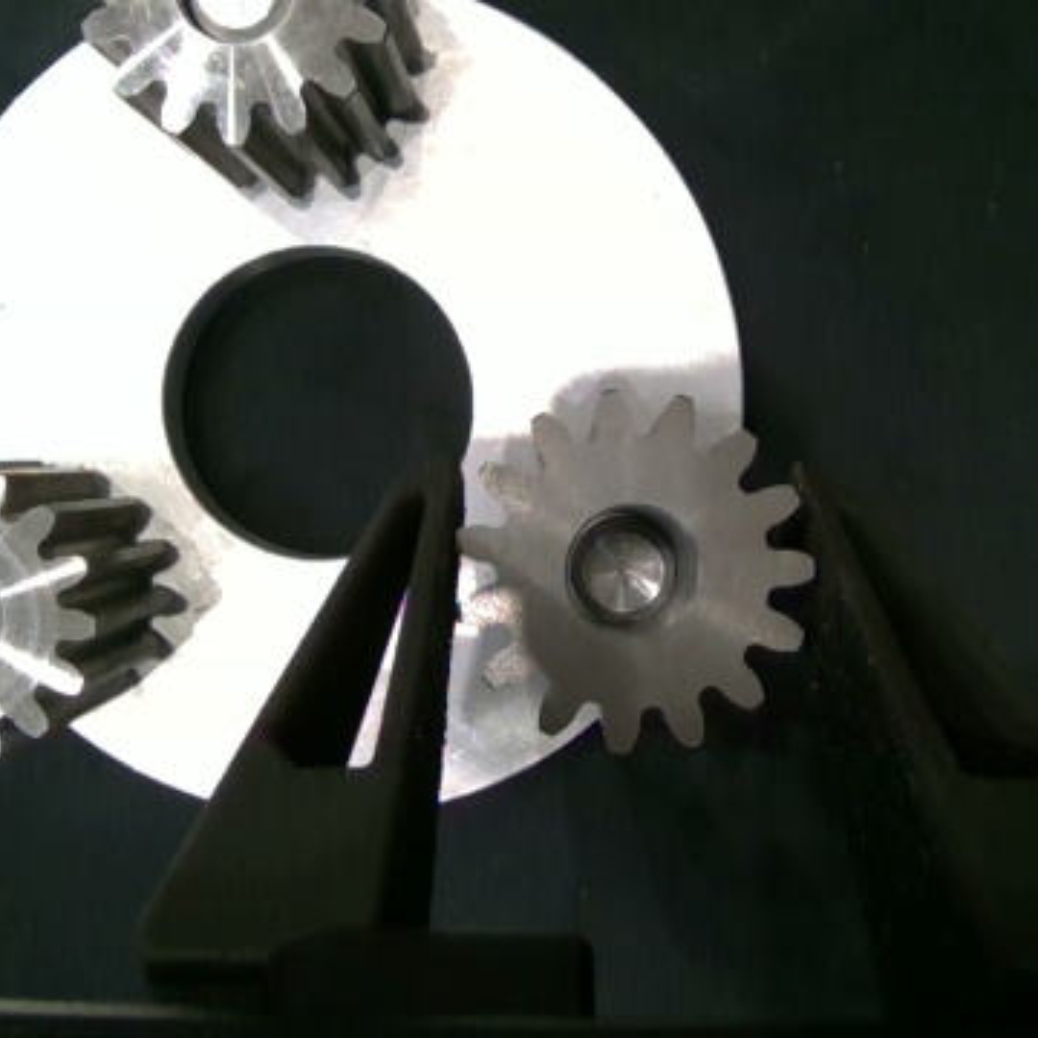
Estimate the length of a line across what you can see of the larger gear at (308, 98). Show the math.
Physical span ≈ 4.1 cm
Opposite edges: (125, 98), (416, 98)
Span in the image = 416 − 125 = 291 px
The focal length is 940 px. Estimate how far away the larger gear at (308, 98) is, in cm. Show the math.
Distance from the camera = focal length × physical span / span in the image = 940 × 4.1 / 291 = 13.2 cm
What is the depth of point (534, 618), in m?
0.112
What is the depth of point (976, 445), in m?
0.159
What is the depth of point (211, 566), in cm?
15.0
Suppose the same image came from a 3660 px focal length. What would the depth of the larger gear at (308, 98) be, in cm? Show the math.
Distance from the camera = focal length × physical span / span in the image = 3660 × 4.1 / 291 = 51.6 cm
